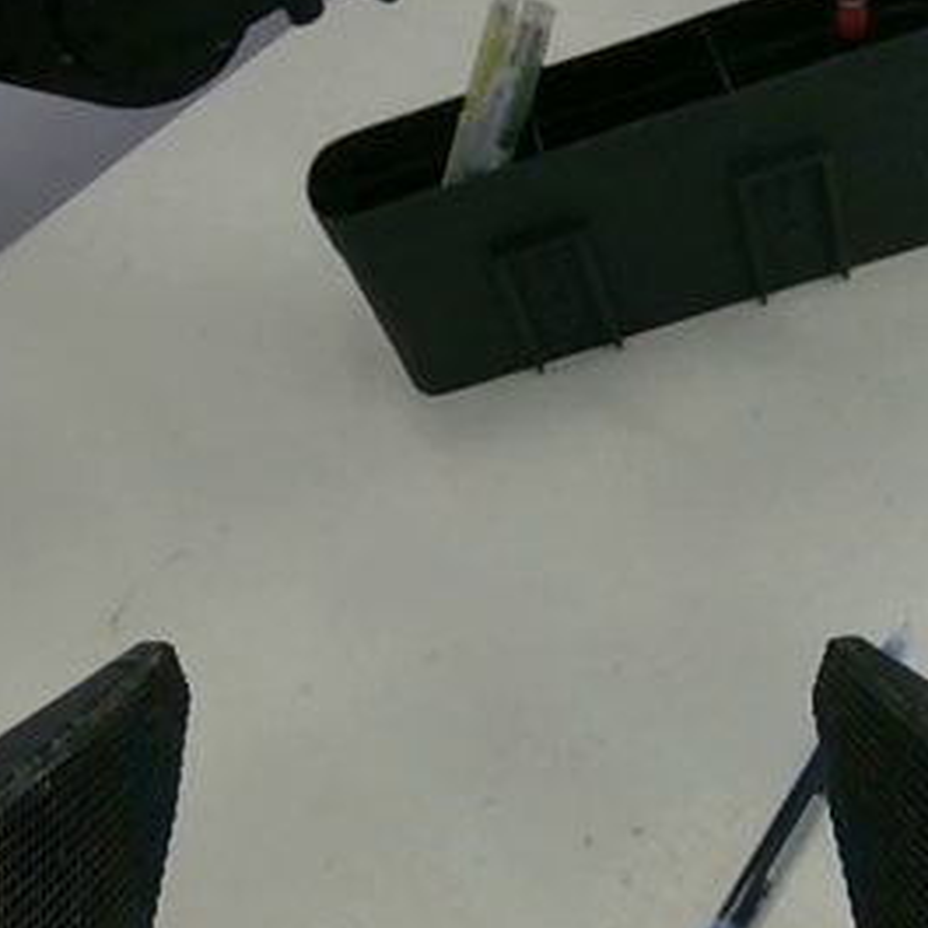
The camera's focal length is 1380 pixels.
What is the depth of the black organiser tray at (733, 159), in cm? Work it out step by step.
Actual size ≈ 10.5 cm
Edges: (621, 46), (709, 308)
Size in the image = √((709 - 621)² + (308 - 46)²) = 276 px
Depth = focal length · actual size / size in the image = 1380 · 10.5 / 276 = 52.5 cm
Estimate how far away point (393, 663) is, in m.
0.487
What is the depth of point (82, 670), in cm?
52.8
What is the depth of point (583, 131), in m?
0.526
